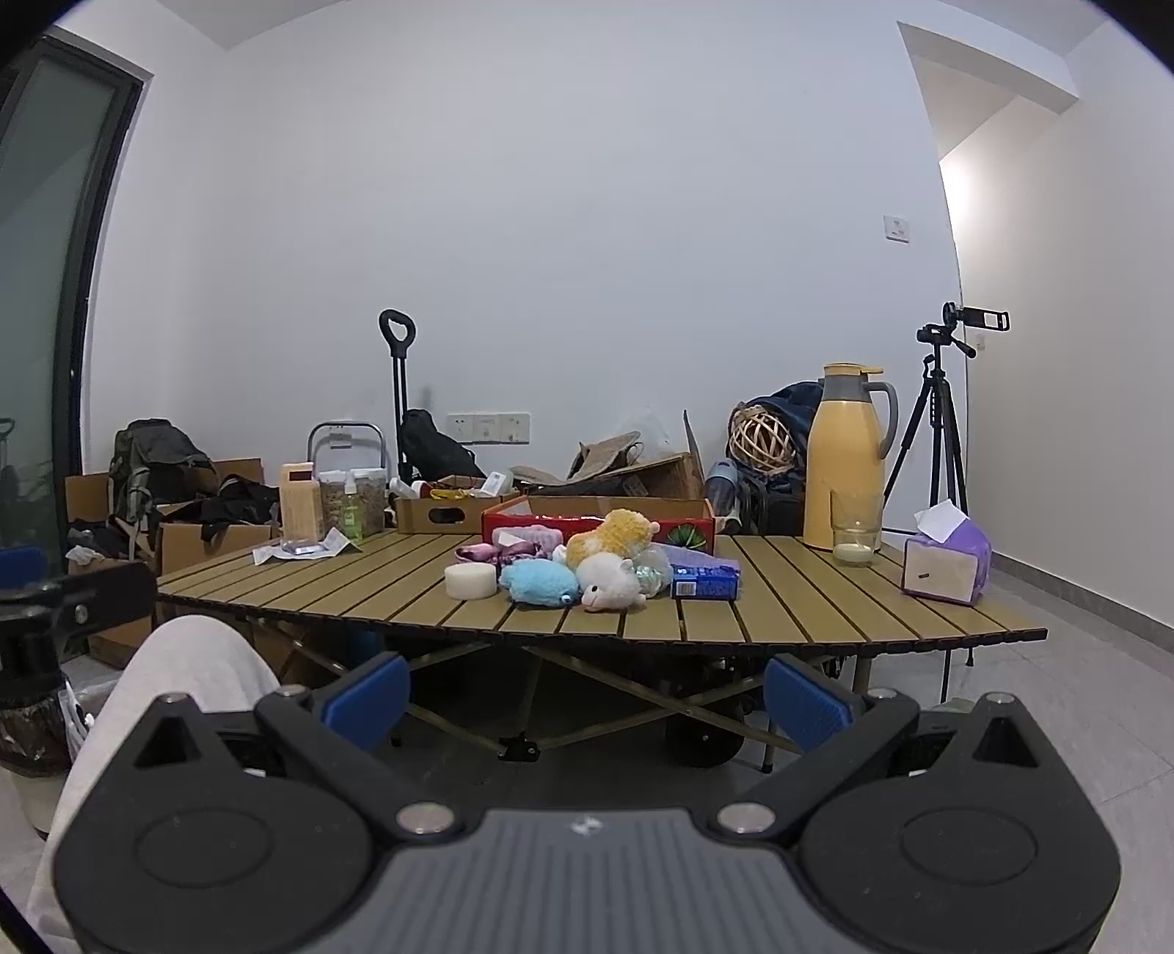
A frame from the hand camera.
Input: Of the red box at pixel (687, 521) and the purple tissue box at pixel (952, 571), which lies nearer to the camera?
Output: The purple tissue box
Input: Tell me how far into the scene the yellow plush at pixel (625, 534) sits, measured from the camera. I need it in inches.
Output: About 23.7 in
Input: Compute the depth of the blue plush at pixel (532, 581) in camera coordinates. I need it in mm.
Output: About 570 mm
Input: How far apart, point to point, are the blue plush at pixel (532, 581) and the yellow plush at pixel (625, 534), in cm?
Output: About 11.6 cm
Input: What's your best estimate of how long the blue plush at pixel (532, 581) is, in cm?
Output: About 8.4 cm
